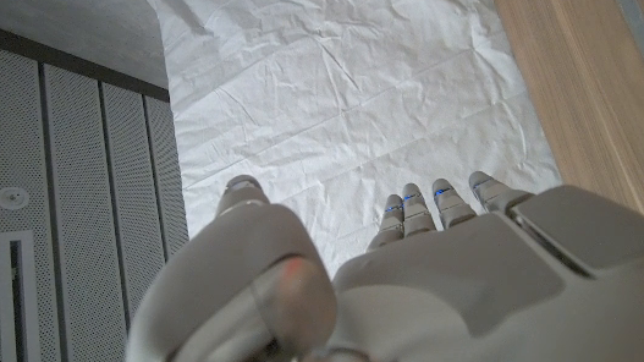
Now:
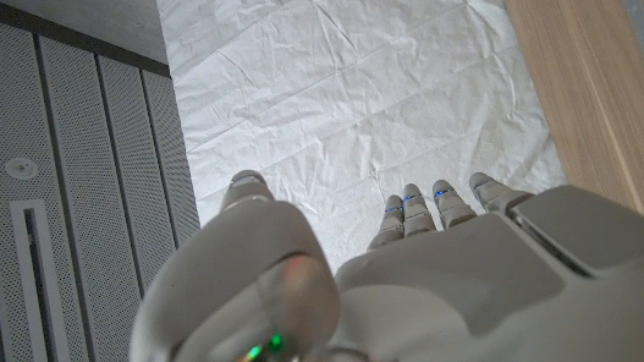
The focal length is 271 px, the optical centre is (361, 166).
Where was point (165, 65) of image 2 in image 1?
[167, 96]
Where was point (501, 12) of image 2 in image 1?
[509, 60]
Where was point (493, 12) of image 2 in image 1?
[500, 59]
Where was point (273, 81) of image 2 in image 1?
[274, 119]
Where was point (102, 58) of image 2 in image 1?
[105, 85]
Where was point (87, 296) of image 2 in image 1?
[69, 335]
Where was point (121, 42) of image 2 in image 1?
[126, 69]
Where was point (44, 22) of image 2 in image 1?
[50, 50]
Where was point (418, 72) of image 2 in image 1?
[424, 117]
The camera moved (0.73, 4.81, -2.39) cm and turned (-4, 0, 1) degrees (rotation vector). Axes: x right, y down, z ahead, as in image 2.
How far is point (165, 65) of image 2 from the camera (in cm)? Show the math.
Same point in image 1: (167, 96)
Lens distortion: small, but non-square pixels can throw off triangulation
Depth by eye: about 164.8 cm
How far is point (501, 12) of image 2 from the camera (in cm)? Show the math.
Same point in image 1: (509, 60)
Lens distortion: small, but non-square pixels can throw off triangulation
Depth by eye: about 53.0 cm
